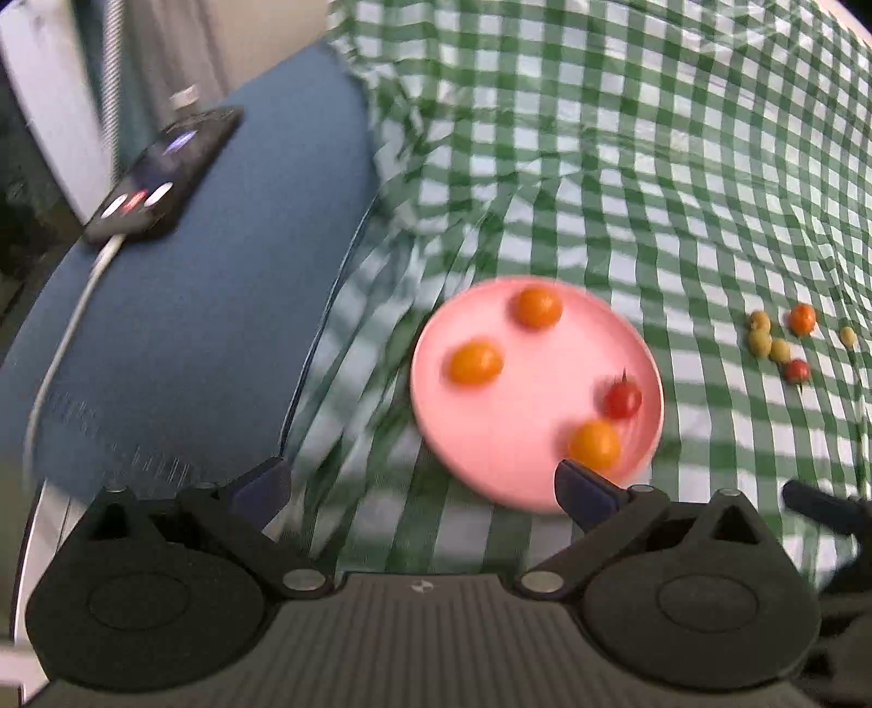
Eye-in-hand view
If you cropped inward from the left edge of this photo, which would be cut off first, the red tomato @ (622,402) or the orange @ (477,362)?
the orange

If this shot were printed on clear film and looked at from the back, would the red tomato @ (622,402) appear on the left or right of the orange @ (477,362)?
left

